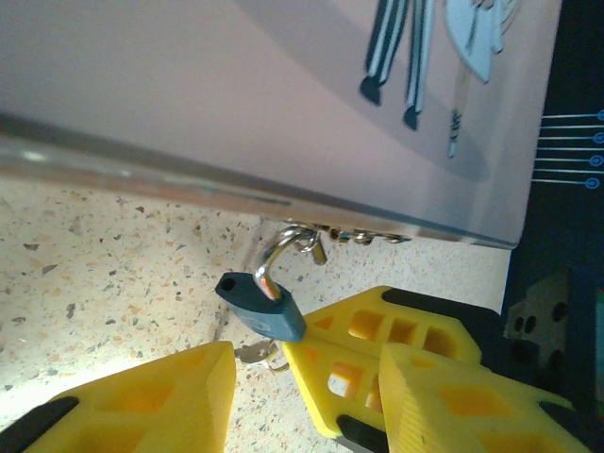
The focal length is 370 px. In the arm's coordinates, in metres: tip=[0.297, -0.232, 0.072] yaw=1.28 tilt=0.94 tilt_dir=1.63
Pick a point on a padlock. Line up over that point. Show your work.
Padlock: pixel (261, 304)
Going straight down, the gripper lands at: (171, 301)
Gap right in the image ~ 0.007 m
Gap up in the image ~ 0.006 m
Image right, in the arm's axes = (cos(yaw), sin(yaw)) = (cos(1.28), sin(1.28)) = (0.287, 0.958)
Image up, in the arm's axes = (-sin(yaw), cos(yaw)) = (-0.958, 0.287)
Move = gap right * image right + gap up * image up = 0.007 * (0.287, 0.958) + 0.006 * (-0.958, 0.287) = (-0.004, 0.008) m
Goal = tip + move = (0.297, -0.232) + (-0.004, 0.008) = (0.293, -0.224) m
Length of the move = sqrt((-0.004)**2 + 0.008**2) = 0.009 m
Lined up before the move (within 0.02 m)? 0.009 < 0.02, so yes
